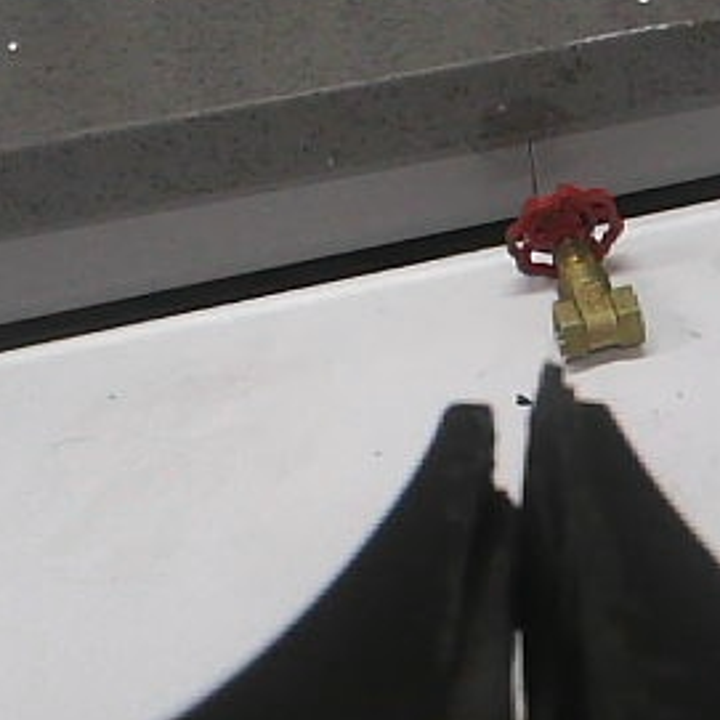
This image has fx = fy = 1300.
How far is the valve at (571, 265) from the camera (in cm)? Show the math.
Actual size ≈ 7.3 cm
Edge pixels: (556, 189), (589, 353)
Apparent size = √((589 − 556)² + (353 − 189)²) = 167 px
Depth = focal length × actual size ÷ apparent size = 1300 × 7.3 ÷ 167 = 56.8 cm
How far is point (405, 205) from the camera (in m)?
0.597
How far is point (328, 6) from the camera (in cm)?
63.2
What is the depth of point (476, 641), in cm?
8.5
